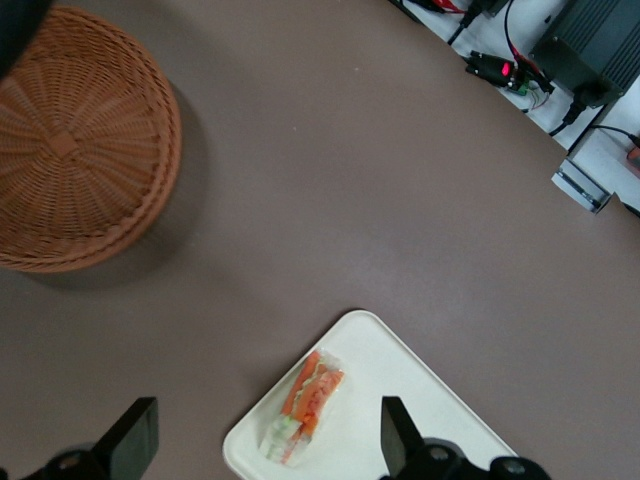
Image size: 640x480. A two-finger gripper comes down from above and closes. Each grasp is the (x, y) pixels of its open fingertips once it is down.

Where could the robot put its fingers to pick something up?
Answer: [[278, 392], [324, 414]]

